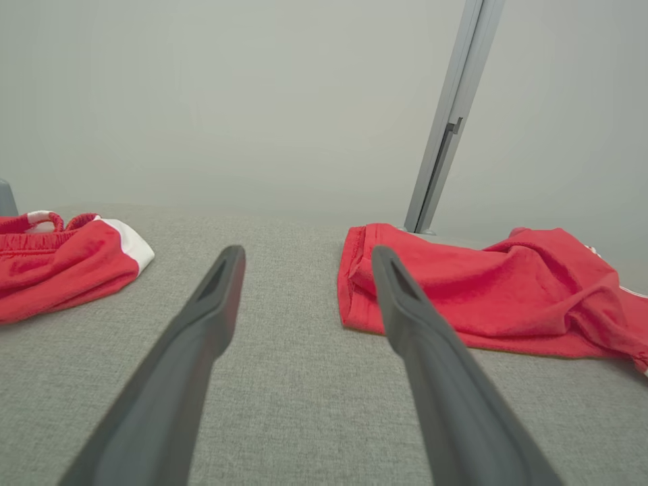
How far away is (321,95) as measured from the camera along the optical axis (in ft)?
2.153

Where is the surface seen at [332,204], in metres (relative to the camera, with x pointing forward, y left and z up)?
(0.770, -0.019, 0.091)

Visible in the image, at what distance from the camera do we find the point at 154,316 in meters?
0.266

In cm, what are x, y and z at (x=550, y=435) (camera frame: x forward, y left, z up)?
(22.3, -15.2, -12.9)

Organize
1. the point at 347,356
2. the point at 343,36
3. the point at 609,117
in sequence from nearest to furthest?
the point at 347,356 < the point at 343,36 < the point at 609,117

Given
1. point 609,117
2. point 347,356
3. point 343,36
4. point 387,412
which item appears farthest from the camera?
point 609,117

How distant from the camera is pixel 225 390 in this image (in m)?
0.220

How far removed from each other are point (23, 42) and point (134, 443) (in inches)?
35.12

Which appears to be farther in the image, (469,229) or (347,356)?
(469,229)

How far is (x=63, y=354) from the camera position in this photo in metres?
0.227

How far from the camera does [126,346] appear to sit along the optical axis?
0.238m

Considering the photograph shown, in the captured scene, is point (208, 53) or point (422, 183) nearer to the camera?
point (208, 53)

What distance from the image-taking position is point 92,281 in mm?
268

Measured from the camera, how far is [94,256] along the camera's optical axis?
0.931 ft

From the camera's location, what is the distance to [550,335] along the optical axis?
0.294 metres

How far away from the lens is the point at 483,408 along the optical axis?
0.058 metres

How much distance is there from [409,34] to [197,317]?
69.6 cm

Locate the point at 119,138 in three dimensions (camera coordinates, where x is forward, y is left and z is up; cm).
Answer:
(69.5, 44.4, 22.8)

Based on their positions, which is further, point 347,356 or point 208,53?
point 208,53

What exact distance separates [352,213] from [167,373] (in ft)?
2.398

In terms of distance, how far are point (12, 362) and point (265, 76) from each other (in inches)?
23.50

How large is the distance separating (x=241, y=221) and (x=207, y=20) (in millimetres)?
425

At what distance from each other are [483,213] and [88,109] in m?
0.902
